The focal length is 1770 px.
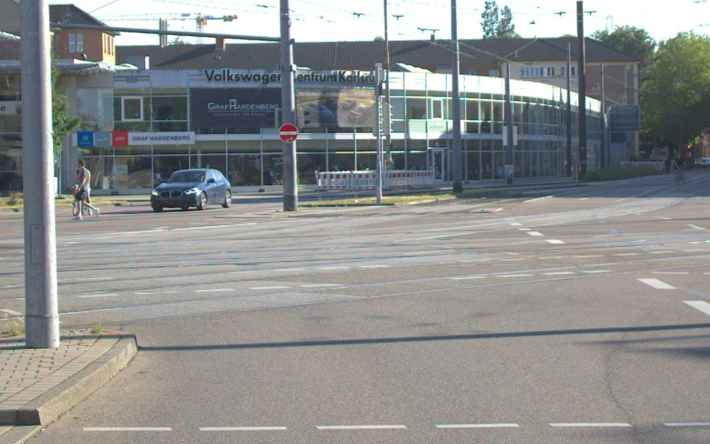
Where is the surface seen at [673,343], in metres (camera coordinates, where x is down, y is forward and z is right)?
(1.08, 15.75, 2.84)

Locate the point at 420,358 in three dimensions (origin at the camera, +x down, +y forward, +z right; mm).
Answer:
(1104, 14429, 538)

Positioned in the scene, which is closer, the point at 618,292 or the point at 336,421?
the point at 336,421

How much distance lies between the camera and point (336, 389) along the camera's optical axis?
12531mm

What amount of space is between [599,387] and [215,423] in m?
3.26

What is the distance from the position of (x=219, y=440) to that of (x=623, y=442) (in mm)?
2340

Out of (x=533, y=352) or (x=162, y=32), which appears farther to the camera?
(x=162, y=32)

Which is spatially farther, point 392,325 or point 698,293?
point 698,293

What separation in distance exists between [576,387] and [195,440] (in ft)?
11.9

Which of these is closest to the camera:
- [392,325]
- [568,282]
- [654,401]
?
[654,401]

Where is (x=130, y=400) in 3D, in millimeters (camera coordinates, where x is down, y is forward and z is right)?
(1165, 11685, -1476)

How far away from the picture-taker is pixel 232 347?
15011 mm

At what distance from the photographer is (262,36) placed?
182 ft

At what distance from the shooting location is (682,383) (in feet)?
43.0

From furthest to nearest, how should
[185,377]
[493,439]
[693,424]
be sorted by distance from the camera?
[185,377], [693,424], [493,439]

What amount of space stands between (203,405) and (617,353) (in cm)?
470

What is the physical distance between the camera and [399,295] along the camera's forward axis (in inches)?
800

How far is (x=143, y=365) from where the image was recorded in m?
13.6

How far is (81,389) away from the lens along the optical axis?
446 inches

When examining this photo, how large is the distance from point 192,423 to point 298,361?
11.9 feet

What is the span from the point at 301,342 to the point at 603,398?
410 centimetres

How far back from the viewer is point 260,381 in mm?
12847

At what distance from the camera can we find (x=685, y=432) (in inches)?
421
